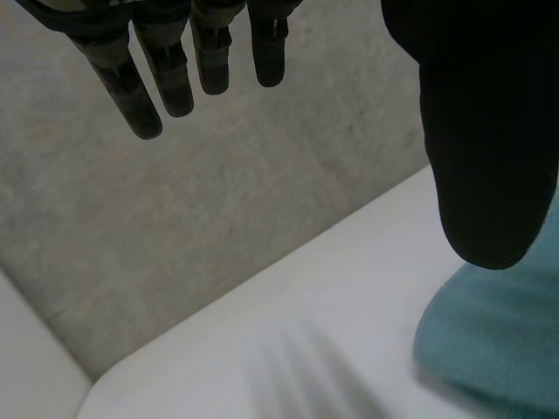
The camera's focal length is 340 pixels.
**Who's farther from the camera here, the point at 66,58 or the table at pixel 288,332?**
point at 66,58

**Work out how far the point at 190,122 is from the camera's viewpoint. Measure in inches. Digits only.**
24.3

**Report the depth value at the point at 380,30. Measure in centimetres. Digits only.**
67.7

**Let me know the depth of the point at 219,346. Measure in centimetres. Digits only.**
48.3

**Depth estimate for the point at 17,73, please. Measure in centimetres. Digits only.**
55.0

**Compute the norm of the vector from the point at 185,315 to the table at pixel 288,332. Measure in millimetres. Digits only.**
299

